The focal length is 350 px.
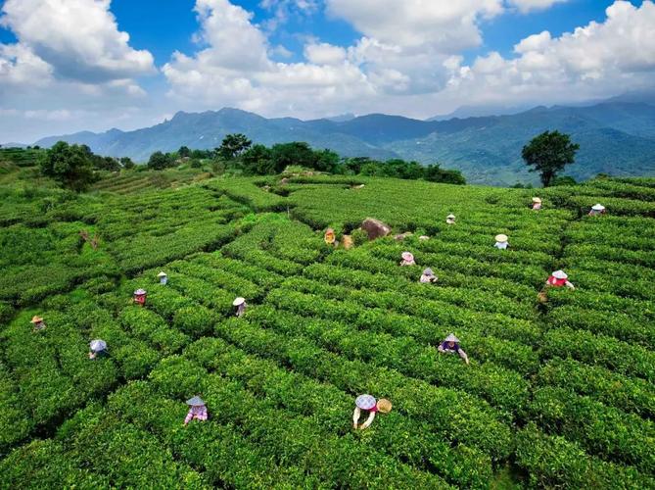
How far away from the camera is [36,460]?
1017 centimetres

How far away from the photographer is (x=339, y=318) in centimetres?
1548

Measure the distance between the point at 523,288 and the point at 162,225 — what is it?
29372 millimetres

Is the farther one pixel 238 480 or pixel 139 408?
pixel 139 408

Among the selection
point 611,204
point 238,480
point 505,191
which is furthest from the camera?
point 505,191

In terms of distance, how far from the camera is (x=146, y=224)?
33219 millimetres

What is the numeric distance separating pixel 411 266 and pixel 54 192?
161ft

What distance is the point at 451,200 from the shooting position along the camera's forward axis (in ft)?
107

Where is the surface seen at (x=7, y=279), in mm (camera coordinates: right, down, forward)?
(-20457, 2221, 22516)

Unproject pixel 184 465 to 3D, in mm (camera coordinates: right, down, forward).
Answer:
(-3933, 6074, 9695)

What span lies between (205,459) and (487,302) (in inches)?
478

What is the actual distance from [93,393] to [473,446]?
12.8 metres

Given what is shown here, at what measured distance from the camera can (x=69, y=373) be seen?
13.6 meters

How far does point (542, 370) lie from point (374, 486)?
6790mm

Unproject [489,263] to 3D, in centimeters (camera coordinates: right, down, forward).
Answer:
(861, 97, 1878)

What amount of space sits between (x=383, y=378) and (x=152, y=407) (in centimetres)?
775

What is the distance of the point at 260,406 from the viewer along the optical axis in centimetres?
1128

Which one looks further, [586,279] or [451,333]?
[586,279]

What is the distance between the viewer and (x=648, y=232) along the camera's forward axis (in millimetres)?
18609

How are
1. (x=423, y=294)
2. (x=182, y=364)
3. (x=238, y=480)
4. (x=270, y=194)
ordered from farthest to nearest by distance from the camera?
(x=270, y=194)
(x=423, y=294)
(x=182, y=364)
(x=238, y=480)

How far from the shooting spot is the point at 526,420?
401 inches

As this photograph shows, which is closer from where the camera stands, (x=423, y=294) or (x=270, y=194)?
(x=423, y=294)

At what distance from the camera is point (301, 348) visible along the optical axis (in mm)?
13789
